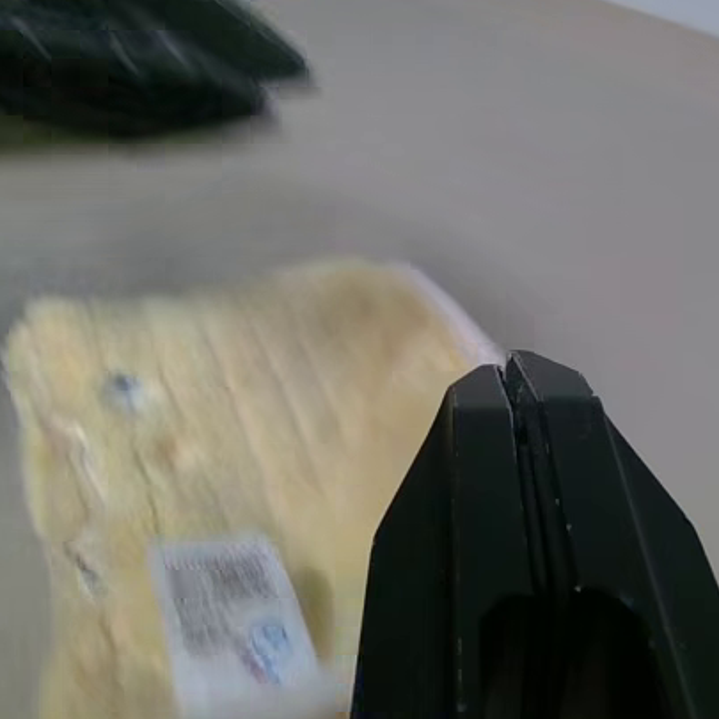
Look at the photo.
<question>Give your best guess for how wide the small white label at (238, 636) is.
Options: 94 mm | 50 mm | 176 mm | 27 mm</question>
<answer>27 mm</answer>
